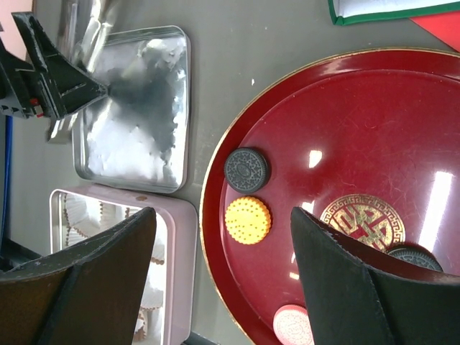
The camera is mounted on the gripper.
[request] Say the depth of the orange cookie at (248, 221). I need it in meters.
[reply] It's roughly 0.280 meters from the lens.
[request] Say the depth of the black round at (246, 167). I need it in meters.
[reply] It's roughly 0.273 meters from the lens.
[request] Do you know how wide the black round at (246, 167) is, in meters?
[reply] About 0.045 meters.
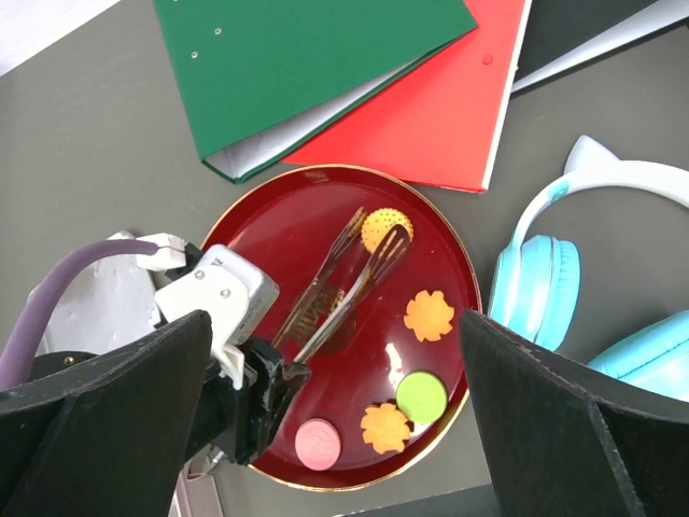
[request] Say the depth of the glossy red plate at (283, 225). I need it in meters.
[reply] It's roughly 0.444 meters from the lens.
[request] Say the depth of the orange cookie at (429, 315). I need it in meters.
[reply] It's roughly 0.369 meters from the lens.
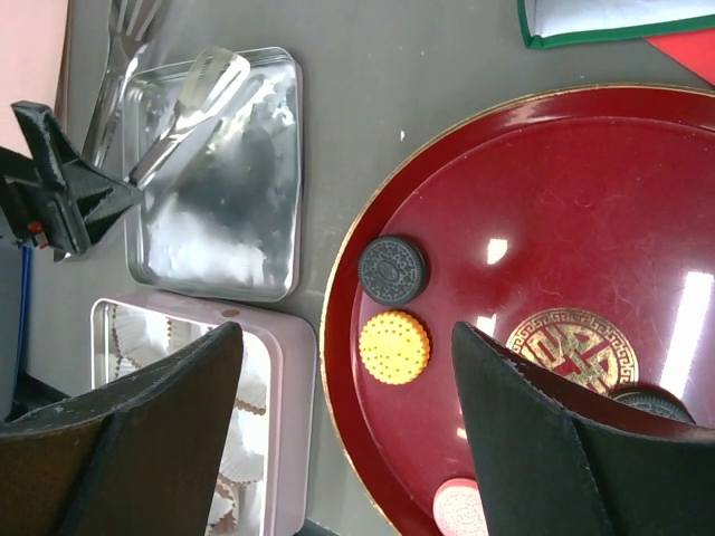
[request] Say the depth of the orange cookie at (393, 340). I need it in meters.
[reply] It's roughly 0.283 meters from the lens.
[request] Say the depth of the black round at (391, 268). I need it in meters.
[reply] It's roughly 0.277 meters from the lens.
